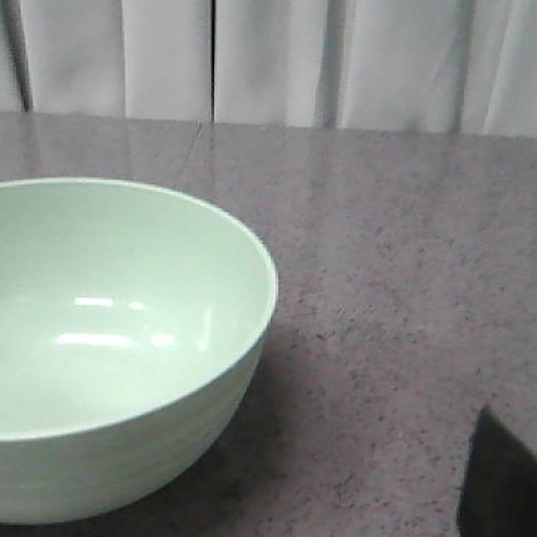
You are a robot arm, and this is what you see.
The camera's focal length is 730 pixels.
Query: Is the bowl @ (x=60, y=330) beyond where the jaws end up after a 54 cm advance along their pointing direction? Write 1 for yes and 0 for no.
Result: 0
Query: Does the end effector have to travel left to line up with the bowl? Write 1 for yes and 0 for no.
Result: 1
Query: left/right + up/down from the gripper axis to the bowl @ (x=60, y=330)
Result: left: 8.4 cm, down: 8.8 cm
